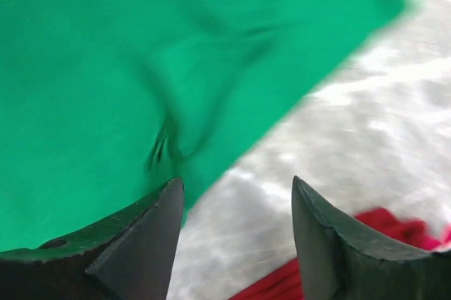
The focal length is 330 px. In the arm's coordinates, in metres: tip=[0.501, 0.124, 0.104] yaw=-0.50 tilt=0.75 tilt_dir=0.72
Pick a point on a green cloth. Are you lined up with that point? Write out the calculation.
Green cloth: at (135, 68)
Spot straight below the gripper: (206, 153)
Gap right in the image ≈ -0.043 m
Gap up in the image ≈ 0.056 m
Image right, in the arm's axes = (cos(yaw), sin(yaw)) = (cos(-0.50), sin(-0.50)) = (0.878, -0.479)
Image up, in the arm's axes = (-sin(yaw), cos(yaw)) = (0.479, 0.878)
Move = gap right · image right + gap up · image up = -0.043 · (0.878, -0.479) + 0.056 · (0.479, 0.878) = (-0.011, 0.070) m
New position = tip + move = (0.501, 0.124) + (-0.011, 0.070) = (0.490, 0.194) m
Length of the move = √((-0.011)² + 0.070²) = 0.071 m
Lined up (within 0.02 m)? 0.071 ≥ 0.02, so no
